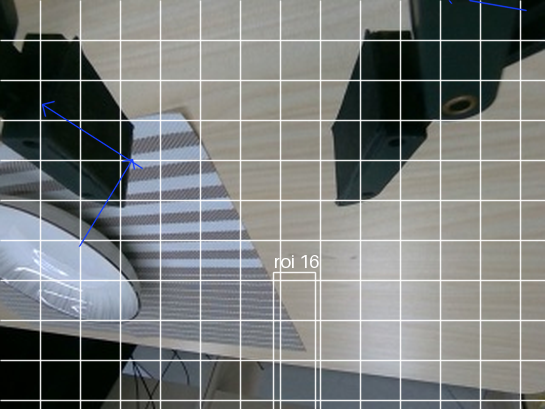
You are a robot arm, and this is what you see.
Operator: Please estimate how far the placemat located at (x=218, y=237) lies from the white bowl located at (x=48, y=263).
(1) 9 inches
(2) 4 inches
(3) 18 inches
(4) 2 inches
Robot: 1
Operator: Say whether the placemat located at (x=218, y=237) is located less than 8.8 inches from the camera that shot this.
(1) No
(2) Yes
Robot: 1
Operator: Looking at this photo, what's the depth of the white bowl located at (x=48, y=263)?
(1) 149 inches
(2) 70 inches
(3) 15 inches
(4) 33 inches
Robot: 3
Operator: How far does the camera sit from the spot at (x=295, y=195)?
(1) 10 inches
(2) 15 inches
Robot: 1
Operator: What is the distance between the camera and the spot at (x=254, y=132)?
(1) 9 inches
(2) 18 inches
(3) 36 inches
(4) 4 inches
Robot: 1
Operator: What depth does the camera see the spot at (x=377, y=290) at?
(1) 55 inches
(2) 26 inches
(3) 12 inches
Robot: 3
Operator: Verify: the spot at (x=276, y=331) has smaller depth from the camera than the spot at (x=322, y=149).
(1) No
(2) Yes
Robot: 1
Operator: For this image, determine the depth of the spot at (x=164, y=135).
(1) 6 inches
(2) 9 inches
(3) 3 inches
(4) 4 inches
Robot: 2
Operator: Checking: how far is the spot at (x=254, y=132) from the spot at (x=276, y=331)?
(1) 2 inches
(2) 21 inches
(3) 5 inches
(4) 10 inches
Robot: 4
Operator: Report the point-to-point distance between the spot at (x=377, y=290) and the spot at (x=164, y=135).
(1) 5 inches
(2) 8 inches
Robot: 2
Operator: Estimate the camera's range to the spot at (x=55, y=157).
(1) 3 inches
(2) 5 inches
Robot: 1
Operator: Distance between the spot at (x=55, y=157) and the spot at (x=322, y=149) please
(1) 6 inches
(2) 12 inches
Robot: 1
